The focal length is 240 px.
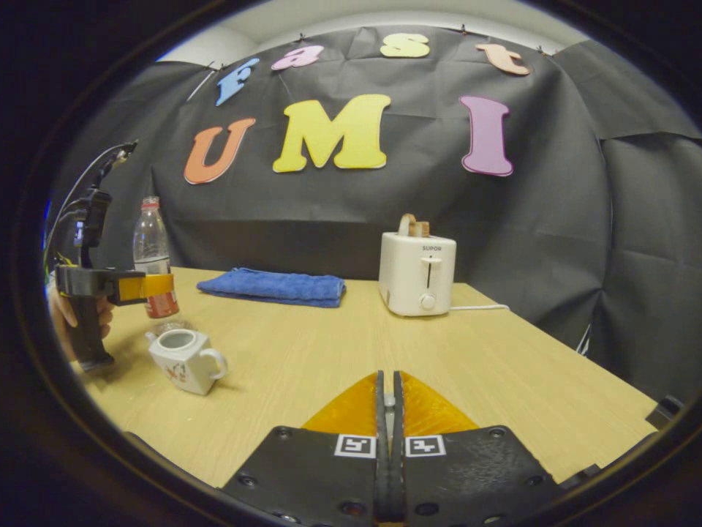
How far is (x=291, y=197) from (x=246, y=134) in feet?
1.222

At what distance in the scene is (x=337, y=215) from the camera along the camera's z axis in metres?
0.657

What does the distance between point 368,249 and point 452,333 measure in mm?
376

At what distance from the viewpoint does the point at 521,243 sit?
525mm

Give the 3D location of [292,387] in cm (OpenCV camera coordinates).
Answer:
(-7.1, 15.3, 22.1)

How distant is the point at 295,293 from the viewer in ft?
1.652

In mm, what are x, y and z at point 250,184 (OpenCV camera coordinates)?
(-340, -288, 684)

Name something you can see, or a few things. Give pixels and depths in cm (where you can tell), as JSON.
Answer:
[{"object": "white teapot", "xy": [183, 359]}, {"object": "bottle", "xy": [154, 267]}, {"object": "table", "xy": [330, 350], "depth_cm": 31.2}]

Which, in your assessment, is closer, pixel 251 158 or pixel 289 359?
pixel 289 359

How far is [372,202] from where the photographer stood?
633 mm

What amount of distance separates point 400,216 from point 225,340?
53.6cm

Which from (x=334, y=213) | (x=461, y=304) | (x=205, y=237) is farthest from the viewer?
(x=205, y=237)

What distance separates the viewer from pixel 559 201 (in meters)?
0.443

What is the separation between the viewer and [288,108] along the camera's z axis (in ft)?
2.101

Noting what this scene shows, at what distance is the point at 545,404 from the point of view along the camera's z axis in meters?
0.138

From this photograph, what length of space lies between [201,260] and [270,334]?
598 millimetres

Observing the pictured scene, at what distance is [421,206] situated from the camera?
23.82 inches

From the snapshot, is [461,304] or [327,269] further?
[327,269]
